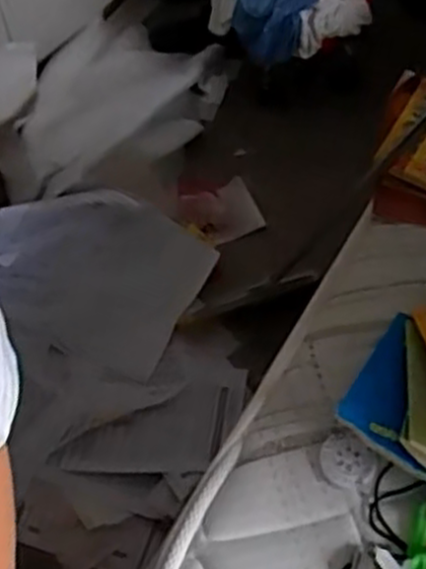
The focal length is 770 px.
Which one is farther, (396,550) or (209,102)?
(209,102)

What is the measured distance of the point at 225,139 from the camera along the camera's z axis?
1695mm

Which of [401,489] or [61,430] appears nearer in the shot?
[401,489]

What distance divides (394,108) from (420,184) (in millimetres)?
195

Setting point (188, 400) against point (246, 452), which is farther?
point (188, 400)

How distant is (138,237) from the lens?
1433 millimetres

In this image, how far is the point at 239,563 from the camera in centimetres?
82.3

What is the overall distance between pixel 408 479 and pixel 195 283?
2.342ft

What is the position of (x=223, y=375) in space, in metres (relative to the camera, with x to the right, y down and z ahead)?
(0.020, 0.165, 1.418)

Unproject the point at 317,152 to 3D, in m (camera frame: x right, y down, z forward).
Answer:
(0.221, -0.280, 1.613)

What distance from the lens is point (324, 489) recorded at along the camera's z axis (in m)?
0.860

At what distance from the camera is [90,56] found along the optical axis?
173.3cm

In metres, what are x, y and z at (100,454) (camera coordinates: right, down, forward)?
(-0.189, 0.285, 1.341)

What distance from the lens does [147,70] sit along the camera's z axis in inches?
69.03

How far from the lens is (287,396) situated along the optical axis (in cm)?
91.8

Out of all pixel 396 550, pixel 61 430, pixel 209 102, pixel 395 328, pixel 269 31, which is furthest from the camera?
pixel 209 102

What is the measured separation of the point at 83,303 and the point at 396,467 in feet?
2.458

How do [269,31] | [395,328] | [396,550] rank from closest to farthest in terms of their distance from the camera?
[396,550] → [395,328] → [269,31]

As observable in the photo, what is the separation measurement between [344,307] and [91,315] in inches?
23.83

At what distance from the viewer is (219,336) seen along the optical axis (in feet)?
4.769

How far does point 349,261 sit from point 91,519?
2.061ft

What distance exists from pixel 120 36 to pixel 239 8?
33.6 centimetres

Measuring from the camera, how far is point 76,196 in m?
1.369
